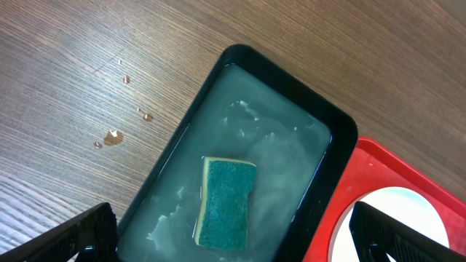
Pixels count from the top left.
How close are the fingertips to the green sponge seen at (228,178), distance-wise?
approximately 15.4 centimeters
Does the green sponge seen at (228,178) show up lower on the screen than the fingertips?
no
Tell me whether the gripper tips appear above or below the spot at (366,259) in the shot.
above
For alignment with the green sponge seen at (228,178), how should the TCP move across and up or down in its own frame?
left: 0.4 centimeters, down: 8.2 centimeters
